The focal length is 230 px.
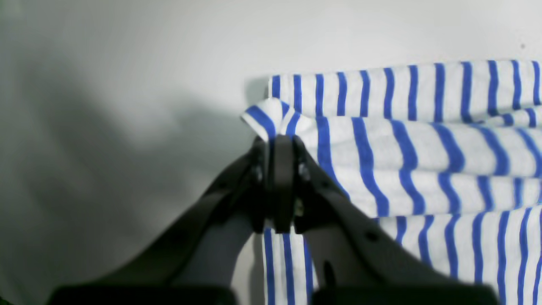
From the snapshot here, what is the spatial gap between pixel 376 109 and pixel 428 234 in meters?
0.10

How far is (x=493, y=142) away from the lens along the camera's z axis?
16.4cm

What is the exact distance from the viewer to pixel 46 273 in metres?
0.23

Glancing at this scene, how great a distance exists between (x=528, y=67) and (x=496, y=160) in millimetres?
72

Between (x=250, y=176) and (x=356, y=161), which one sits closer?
(x=250, y=176)

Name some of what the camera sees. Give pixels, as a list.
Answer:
- cloth [271,116]

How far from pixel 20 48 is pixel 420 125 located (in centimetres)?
37.0

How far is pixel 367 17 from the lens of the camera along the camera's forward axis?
0.597ft

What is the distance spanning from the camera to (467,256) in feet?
0.56

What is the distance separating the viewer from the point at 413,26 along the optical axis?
0.579 ft

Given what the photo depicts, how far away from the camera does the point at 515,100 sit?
0.17m

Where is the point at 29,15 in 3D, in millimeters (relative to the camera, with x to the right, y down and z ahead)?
(-239, -136, 217)

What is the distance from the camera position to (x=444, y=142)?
0.17 metres

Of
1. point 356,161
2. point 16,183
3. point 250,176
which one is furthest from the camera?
point 16,183

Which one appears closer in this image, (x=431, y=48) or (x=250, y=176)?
(x=250, y=176)

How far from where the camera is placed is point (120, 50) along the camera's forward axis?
0.21 meters

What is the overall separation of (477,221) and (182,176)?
24.3cm

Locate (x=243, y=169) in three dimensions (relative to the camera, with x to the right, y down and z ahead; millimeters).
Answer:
(-13, 6, 92)
